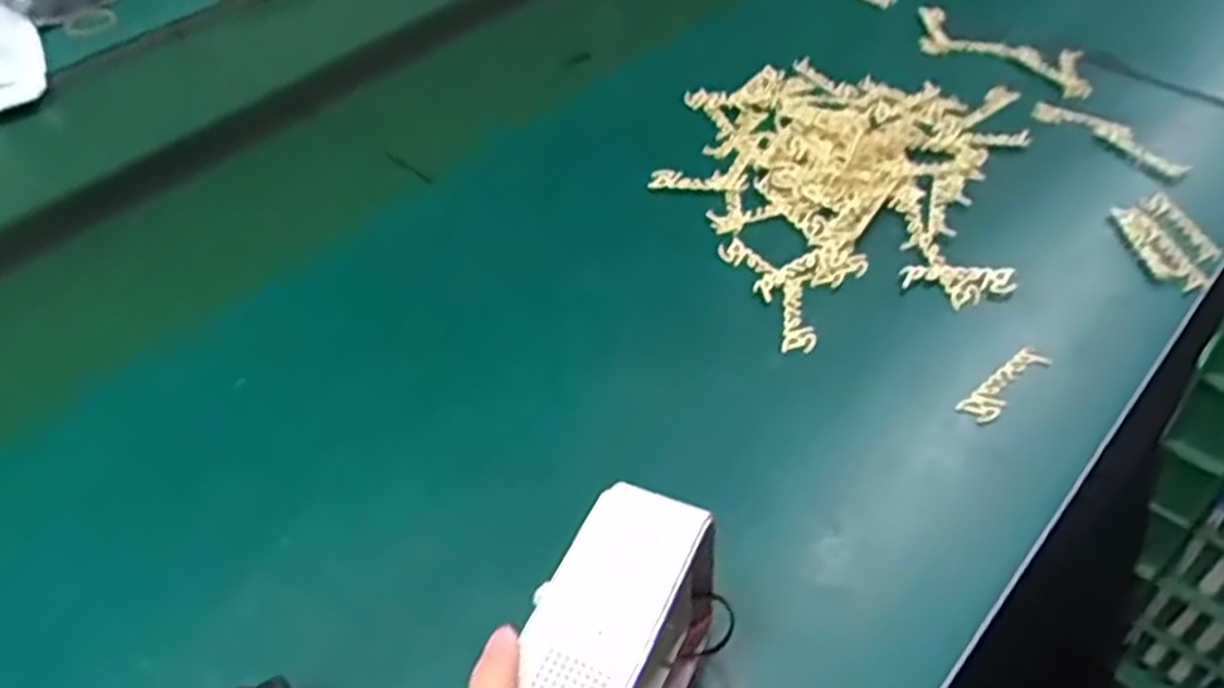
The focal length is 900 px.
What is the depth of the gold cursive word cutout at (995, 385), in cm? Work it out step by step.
Endpoints: (970, 416), (1041, 355)
True size ≈ 5.1 cm
Apparent size = sqrt((1041 - 970)^2 + (416 - 355)^2) = 94 px
Distance = focal length * true size / apparent size = 900 * 5.1 / 94 = 48.8 cm
